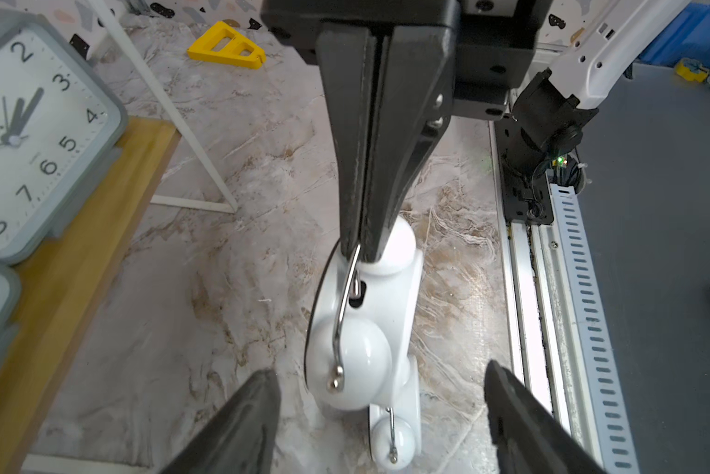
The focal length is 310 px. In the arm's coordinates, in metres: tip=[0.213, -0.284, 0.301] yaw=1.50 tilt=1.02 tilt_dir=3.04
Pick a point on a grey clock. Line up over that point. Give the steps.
Grey clock: pixel (35, 118)
Going straight down, the gripper lands at: (378, 390)
Gap right in the image ≈ -0.241 m
Gap up in the image ≈ 0.159 m
Image right, in the arm's axes = (cos(yaw), sin(yaw)) = (cos(1.50), sin(1.50)) = (0.071, 0.997)
Image up, in the arm's axes = (-sin(yaw), cos(yaw)) = (-0.997, 0.071)
Move = gap right × image right + gap up × image up = -0.241 × (0.071, 0.997) + 0.159 × (-0.997, 0.071) = (-0.176, -0.229) m
Goal = tip + move = (0.213, -0.284) + (-0.176, -0.229) = (0.037, -0.513) m
Length of the move = √((-0.176)² + (-0.229)²) = 0.289 m
Lined up already (within 0.02 m)? 0.289 ≥ 0.02, so no
